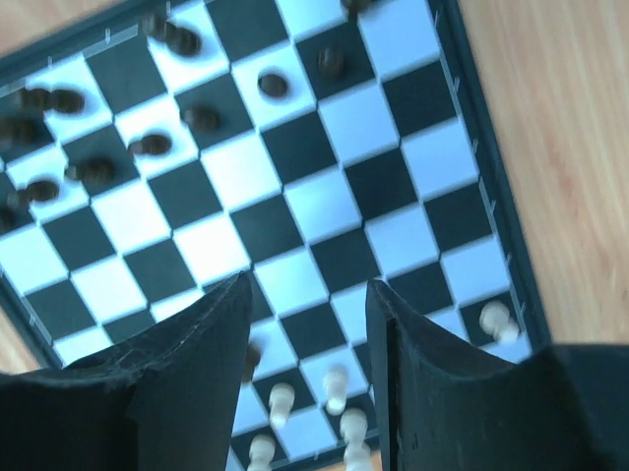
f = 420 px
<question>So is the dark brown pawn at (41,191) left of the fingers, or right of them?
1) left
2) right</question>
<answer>1</answer>
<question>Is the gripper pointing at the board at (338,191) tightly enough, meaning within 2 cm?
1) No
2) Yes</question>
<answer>1</answer>
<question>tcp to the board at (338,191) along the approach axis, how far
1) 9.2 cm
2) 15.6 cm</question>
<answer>1</answer>
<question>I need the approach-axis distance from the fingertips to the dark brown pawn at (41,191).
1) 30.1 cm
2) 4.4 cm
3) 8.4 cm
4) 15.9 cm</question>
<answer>3</answer>
